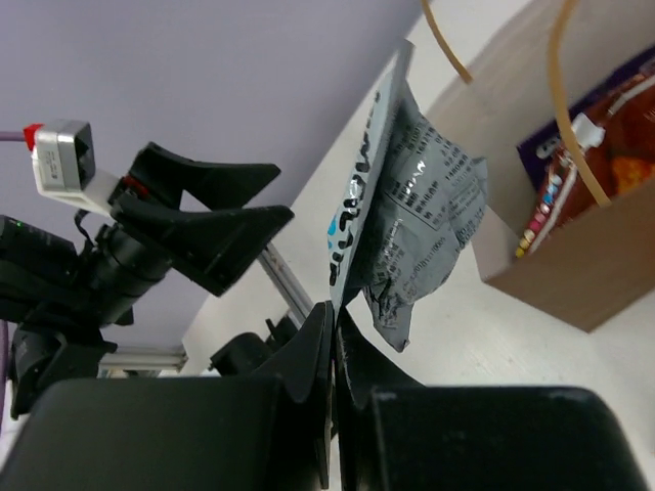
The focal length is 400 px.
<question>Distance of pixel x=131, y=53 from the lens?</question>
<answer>~0.498 meters</answer>
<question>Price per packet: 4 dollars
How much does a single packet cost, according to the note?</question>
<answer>A single packet costs 4 dollars.</answer>
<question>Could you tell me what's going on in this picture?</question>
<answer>A robot gripper holds up a crumpled silvery packet beside a brown paper bag with some snack-like packages in it, while another black robotic gripper is visible on the left.</answer>
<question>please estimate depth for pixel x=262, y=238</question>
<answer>~0.307 meters</answer>
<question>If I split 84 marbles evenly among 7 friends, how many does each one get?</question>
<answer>Each friend gets 12 marbles.</answer>
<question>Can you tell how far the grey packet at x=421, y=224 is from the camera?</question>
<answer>~0.116 meters</answer>
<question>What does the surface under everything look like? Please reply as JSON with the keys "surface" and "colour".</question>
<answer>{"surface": "smooth, plain tabletop", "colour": "white"}</answer>
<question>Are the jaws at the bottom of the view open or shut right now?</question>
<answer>They are closed, pinching a packet between them.</answer>
